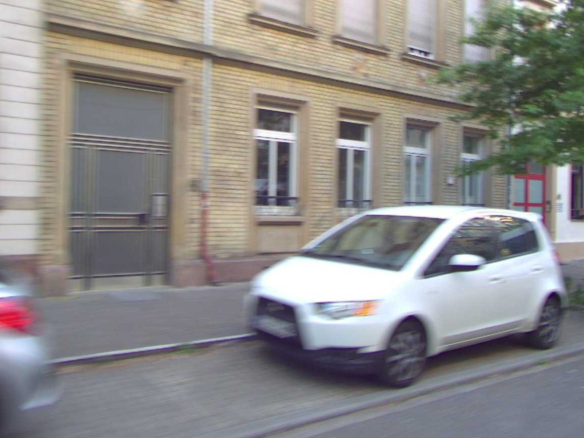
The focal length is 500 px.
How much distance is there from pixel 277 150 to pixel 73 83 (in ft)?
26.6

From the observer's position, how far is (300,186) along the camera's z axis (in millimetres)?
10042

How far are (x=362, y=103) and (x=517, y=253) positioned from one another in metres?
5.95

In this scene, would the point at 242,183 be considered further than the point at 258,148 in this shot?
No

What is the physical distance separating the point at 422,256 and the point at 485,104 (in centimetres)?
770

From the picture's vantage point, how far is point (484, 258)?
17.5ft

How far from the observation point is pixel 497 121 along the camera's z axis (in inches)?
467

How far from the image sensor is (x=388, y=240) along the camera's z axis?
6.58m

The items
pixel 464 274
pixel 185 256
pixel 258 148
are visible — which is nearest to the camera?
pixel 464 274

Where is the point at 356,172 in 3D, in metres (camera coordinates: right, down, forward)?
(1.53, -1.08, 12.34)

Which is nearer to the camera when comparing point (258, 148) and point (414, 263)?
point (414, 263)

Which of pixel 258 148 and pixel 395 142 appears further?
pixel 258 148

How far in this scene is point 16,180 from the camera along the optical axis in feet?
22.2

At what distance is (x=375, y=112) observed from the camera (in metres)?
11.3

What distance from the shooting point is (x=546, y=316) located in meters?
6.13

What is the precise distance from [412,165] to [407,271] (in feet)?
28.9

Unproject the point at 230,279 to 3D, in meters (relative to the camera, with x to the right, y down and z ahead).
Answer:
(-1.13, 1.06, 8.94)

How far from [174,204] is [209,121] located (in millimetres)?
1557

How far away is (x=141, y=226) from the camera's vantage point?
26.6 feet

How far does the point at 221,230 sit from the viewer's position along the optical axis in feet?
29.3

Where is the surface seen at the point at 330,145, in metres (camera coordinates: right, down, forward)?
(0.78, -1.46, 10.45)

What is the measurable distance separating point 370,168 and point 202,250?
461cm

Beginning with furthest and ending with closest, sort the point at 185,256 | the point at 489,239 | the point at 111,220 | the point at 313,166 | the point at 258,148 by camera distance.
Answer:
the point at 258,148
the point at 313,166
the point at 185,256
the point at 111,220
the point at 489,239
